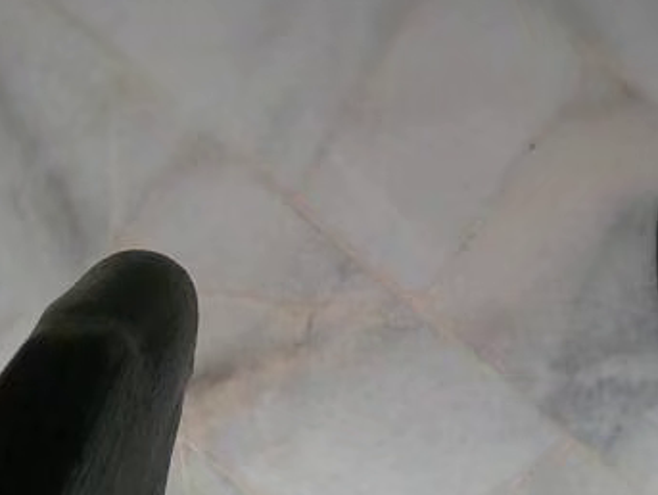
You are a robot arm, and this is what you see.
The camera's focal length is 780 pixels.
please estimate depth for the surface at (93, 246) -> That's 71.4 centimeters.
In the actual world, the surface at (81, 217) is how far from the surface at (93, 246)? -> My estimate is 2.8 centimeters.
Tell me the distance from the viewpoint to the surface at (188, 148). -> Looks like 68.0 centimeters.
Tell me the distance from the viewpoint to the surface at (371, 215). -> About 64.1 centimeters from the camera.
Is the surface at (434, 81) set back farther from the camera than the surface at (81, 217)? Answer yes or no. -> no
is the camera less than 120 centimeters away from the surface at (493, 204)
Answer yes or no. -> yes
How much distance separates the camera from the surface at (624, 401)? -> Approximately 60.0 centimeters.
